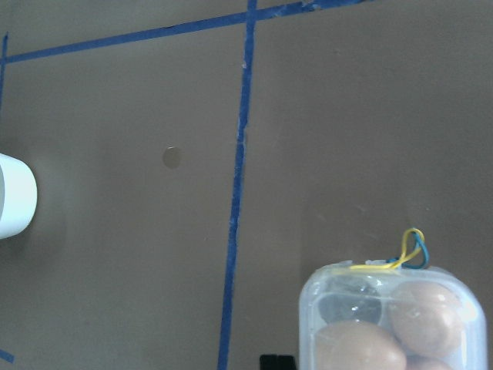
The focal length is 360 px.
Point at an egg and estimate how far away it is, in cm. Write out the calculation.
Location: (347, 344)
Opposite edges: (315, 345), (398, 345)
Apparent size = 398 − 315 = 83 px
Actual size ≈ 4.8 cm
Distance = focal length × actual size / apparent size = 360 × 4.8 / 83 = 20.8 cm
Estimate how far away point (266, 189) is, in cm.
31.0
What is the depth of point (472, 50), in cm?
24.4
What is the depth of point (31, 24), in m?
0.484
